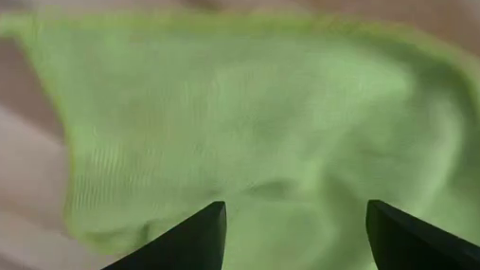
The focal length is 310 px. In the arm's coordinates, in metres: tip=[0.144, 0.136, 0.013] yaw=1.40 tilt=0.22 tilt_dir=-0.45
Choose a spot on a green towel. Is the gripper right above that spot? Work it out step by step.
Green towel: pixel (297, 117)
Spot straight below the gripper: (293, 178)
Error right in the image ≈ 0.000 m
Error up in the image ≈ 0.027 m
Image right, in the arm's axes = (cos(yaw), sin(yaw)) = (cos(1.40), sin(1.40)) = (0.170, 0.985)
Image up, in the arm's axes = (-sin(yaw), cos(yaw)) = (-0.985, 0.170)
Move = error right × image right + error up × image up = 0.000 × (0.170, 0.985) + 0.027 × (-0.985, 0.170) = (-0.027, 0.005) m
Target = tip + move = (0.144, 0.136) + (-0.027, 0.005) = (0.117, 0.141) m
Distance to move = √((-0.027)² + 0.005²) = 0.027 m
Lined up (within 0.02 m)? 0.027 ≥ 0.02, so no
